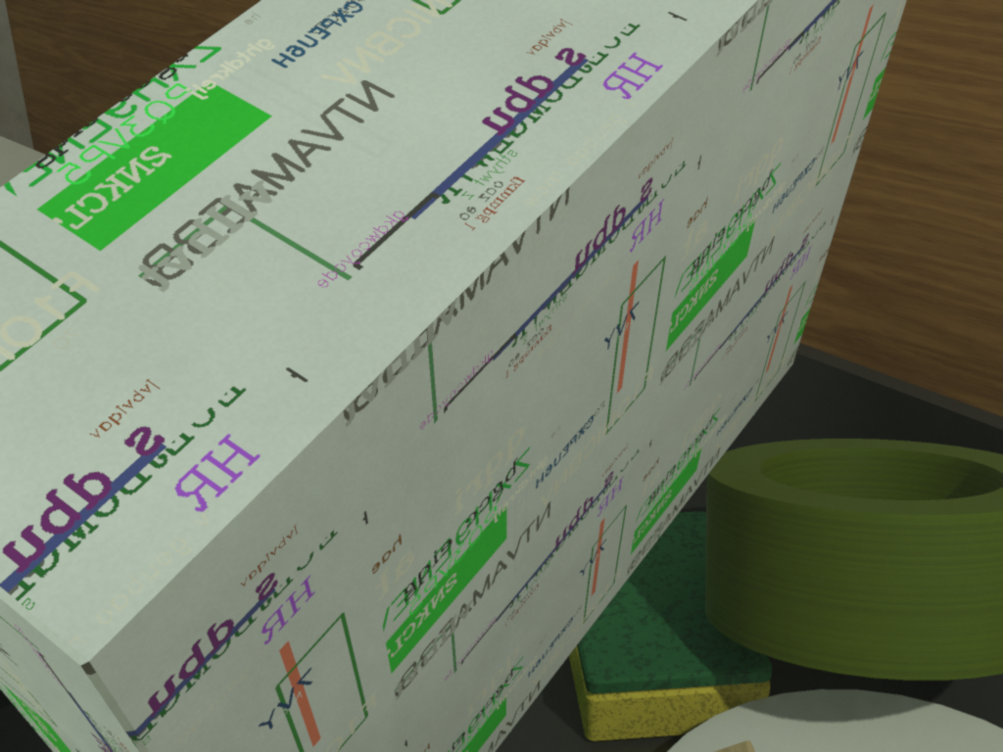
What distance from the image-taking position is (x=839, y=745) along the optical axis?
388mm

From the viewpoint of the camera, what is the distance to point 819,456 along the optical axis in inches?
17.01

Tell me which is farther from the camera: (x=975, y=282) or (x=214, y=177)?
(x=975, y=282)

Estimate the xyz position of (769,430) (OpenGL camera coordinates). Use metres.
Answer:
(0.113, -0.023, -0.521)

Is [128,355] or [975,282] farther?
[975,282]

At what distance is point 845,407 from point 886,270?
306 millimetres

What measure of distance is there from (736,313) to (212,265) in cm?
15.3

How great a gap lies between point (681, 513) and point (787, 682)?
7.7 centimetres

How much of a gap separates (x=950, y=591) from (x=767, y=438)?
182 mm

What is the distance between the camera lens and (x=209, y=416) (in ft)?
0.478

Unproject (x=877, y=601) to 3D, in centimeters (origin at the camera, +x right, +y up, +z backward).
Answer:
(10.6, -6.4, -34.7)

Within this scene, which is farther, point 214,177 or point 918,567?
point 918,567

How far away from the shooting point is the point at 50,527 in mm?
137

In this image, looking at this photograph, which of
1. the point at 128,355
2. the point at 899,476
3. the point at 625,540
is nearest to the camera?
the point at 128,355

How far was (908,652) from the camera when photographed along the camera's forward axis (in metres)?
0.348

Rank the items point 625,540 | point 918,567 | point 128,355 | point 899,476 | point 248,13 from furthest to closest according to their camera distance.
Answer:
point 899,476 > point 918,567 > point 625,540 > point 248,13 > point 128,355

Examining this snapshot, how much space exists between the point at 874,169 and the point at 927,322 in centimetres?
9.9

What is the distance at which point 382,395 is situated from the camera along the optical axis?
15.3cm

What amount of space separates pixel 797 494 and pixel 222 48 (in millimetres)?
238

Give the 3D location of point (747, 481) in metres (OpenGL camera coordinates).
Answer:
(0.077, -0.033, -0.384)

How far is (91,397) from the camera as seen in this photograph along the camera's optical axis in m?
0.147

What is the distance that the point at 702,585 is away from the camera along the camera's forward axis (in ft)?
1.429

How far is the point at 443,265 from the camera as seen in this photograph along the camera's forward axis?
0.160m
